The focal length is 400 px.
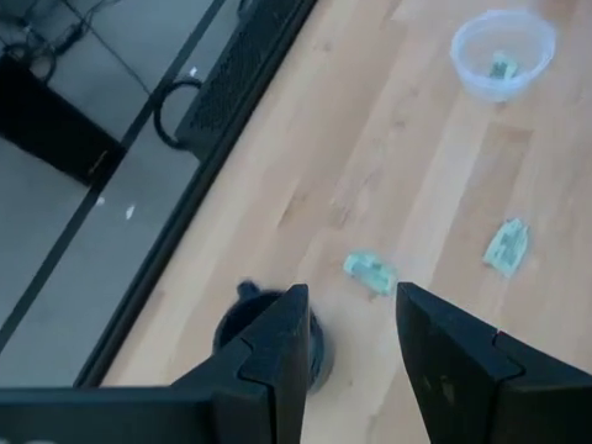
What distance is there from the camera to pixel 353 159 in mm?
492

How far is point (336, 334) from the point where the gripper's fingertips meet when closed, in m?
0.323

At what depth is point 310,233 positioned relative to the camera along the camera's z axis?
0.469 metres

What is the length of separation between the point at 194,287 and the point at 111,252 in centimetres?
123.7

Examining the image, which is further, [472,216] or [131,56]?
[131,56]

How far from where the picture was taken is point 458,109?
48.0 cm

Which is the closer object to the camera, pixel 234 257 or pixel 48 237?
pixel 234 257

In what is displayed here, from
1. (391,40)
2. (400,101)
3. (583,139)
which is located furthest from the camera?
(391,40)

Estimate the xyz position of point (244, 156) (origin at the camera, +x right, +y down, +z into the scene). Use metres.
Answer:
(-0.068, -0.088, 0.537)

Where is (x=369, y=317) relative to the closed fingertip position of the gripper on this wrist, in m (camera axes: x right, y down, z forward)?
(0.062, 0.080, 0.305)

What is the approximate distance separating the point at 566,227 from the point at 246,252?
1.145 ft

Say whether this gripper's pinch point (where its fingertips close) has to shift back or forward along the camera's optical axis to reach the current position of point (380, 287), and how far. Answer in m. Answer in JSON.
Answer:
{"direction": "forward", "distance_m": 0.311}

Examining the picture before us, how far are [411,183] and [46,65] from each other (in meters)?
2.408

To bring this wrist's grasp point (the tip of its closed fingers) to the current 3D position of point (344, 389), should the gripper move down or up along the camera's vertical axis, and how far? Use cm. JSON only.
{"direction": "down", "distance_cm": 14.6}

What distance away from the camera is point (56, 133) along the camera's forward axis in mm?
1530

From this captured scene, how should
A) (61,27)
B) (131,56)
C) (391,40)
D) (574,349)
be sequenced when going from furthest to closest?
(61,27) → (131,56) → (391,40) → (574,349)

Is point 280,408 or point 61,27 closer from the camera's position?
point 280,408

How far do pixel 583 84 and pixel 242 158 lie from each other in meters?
0.423

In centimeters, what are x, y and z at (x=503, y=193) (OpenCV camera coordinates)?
(22.7, -3.2, 42.6)

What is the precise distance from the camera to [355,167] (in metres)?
0.488

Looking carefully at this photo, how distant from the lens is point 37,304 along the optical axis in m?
1.566

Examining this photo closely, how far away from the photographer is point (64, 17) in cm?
232.3

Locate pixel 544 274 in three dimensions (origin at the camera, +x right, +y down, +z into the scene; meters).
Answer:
(0.247, 0.052, 0.383)

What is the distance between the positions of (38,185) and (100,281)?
642 mm

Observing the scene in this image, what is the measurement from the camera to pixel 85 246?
1615 mm

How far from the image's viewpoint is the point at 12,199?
1.840 metres

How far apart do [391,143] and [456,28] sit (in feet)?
0.641
